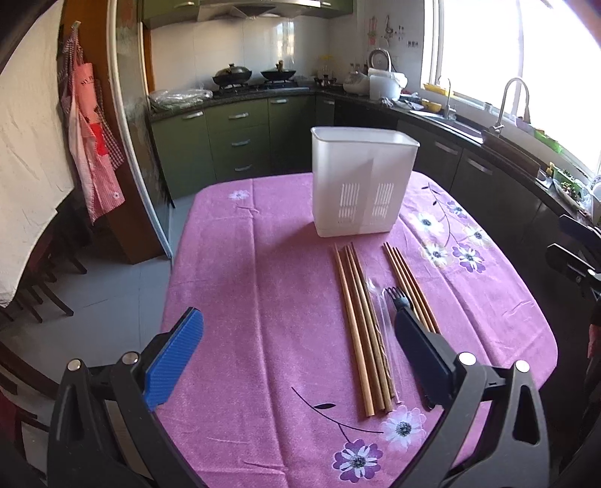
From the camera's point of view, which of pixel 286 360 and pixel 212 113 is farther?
pixel 212 113

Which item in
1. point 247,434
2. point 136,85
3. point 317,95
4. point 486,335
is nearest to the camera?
point 247,434

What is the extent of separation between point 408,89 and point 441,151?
0.949 meters

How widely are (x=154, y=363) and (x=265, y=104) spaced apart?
180.6 cm

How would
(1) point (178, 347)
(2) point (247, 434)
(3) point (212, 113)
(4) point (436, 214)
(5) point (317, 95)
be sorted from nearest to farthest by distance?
1. (1) point (178, 347)
2. (2) point (247, 434)
3. (4) point (436, 214)
4. (3) point (212, 113)
5. (5) point (317, 95)

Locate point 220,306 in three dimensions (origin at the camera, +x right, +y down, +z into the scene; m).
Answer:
(-0.096, 0.076, 0.270)

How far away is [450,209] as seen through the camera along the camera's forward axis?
1.404 ft

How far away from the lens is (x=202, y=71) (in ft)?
4.765

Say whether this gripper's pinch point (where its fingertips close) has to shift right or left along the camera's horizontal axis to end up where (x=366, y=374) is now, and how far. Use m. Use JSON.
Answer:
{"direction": "right", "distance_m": 0.070}

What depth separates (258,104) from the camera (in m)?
1.465

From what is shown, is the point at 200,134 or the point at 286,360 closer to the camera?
the point at 286,360

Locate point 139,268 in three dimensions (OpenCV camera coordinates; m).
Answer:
(-1.033, 0.147, 1.243)

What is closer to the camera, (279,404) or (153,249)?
(279,404)

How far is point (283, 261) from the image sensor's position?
1.067 ft

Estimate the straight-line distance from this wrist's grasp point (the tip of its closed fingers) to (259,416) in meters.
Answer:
0.142

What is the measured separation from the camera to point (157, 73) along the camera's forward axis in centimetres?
128.0

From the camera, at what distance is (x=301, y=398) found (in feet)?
0.627

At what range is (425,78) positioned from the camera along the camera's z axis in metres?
1.168

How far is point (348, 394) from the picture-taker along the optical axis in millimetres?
192

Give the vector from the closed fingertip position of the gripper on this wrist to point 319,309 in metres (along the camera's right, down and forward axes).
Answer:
(0.026, 0.041, 0.138)

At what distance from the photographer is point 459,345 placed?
0.216 meters

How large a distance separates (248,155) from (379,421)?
1847 millimetres

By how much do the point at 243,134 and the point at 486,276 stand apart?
1731mm

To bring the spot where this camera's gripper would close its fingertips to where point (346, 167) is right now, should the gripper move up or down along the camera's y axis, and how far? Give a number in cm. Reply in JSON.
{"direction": "up", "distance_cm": 13.4}

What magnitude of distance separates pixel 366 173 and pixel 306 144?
1751mm

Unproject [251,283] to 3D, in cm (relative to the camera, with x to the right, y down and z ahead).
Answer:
(-6.2, 4.9, 29.7)

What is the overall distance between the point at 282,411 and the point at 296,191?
1.291 feet
